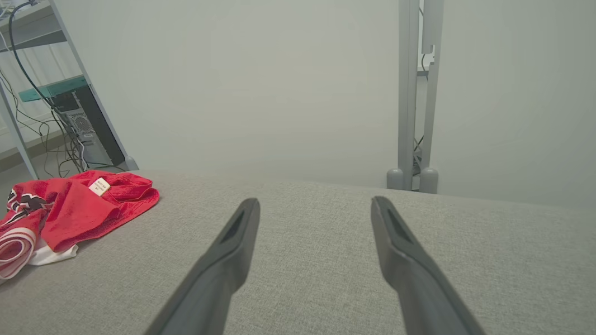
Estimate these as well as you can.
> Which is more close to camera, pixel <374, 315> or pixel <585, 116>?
pixel <374, 315>
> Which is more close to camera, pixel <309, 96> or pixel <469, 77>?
pixel <469, 77>
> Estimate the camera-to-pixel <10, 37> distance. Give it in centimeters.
97cm
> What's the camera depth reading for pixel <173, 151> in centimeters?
93cm
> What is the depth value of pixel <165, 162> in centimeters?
98cm
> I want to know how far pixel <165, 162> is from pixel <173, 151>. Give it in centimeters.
7cm
